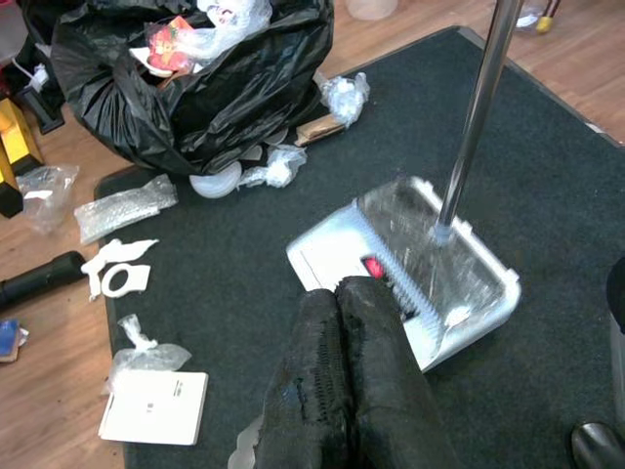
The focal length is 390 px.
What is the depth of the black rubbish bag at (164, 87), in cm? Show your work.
Real size ≈ 45.1 cm
Edge pixels: (62, 87), (315, 87)
Apparent size = 315 - 62 = 253 px
Depth = focal length × real size / apparent size = 390 × 45.1 / 253 = 69.5 cm
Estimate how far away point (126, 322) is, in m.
0.666
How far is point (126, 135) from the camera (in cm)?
63.7
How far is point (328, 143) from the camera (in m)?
0.801
